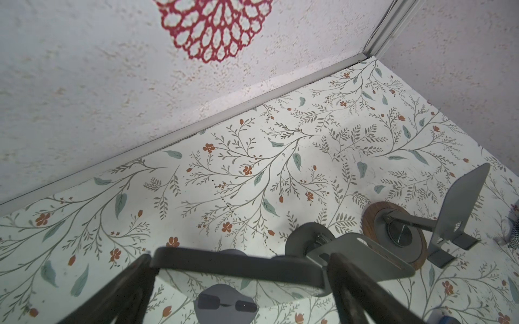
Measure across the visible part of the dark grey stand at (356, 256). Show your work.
Real size ≈ 13.4 cm
Edge pixels: (287, 239), (414, 271)
Apparent size = √((414 - 287)² + (271 - 239)²) = 131 px
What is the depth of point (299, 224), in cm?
25.9
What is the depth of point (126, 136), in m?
0.277
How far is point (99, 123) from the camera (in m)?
0.240
